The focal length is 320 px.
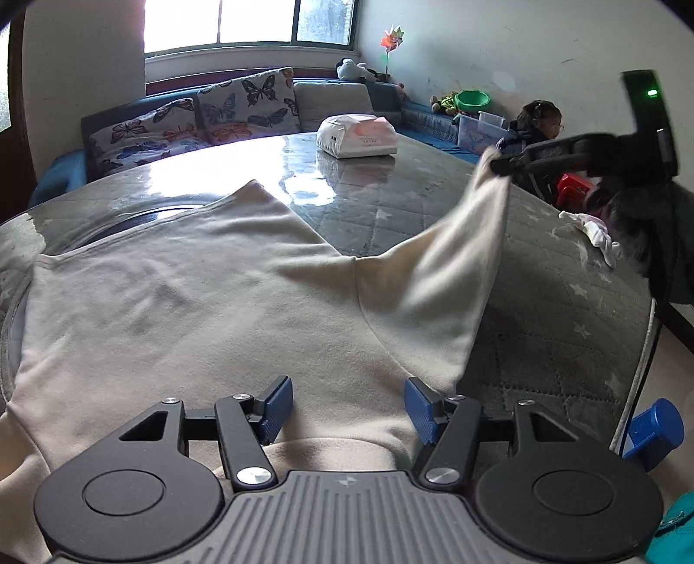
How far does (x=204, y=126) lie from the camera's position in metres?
1.473

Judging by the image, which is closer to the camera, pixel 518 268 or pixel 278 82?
pixel 518 268

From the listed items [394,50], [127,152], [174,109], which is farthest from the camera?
[394,50]

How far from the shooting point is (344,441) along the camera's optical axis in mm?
139

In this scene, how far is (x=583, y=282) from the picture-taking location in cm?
30.2

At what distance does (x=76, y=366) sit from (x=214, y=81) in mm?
2366

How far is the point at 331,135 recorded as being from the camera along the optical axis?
0.487 metres

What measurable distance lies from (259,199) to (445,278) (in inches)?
8.76

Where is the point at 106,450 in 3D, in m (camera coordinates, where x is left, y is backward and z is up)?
(0.060, -0.057, -0.036)

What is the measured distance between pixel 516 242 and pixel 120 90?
6.753ft

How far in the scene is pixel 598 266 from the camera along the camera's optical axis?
34.0 centimetres

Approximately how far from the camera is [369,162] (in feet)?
1.610

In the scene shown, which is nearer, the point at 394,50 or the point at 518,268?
the point at 518,268

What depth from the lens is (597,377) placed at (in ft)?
0.652

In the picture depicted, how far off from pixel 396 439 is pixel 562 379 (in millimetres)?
143

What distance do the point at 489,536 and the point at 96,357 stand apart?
23.7cm

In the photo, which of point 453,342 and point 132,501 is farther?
point 453,342

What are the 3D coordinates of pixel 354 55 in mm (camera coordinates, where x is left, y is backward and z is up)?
(-50, -2510, 2481)

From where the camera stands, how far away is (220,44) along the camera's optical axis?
1.819 metres

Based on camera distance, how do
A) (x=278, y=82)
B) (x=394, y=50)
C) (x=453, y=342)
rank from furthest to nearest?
(x=394, y=50), (x=278, y=82), (x=453, y=342)

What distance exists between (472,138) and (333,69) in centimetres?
137.6

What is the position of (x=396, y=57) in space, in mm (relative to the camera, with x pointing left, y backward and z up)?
(-420, -2228, 2208)

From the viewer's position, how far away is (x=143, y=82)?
124.6 centimetres
